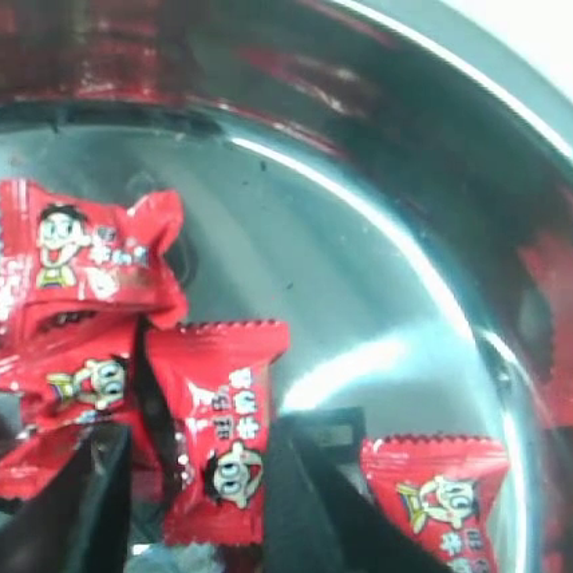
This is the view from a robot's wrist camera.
alignment offset from the gripper axis to the red candy located at (209, 367) (millimeters; positive means left and up): (-1, 14)
the red candy located at (209, 367) along-axis offset from the jaw tips (millimeters): 11
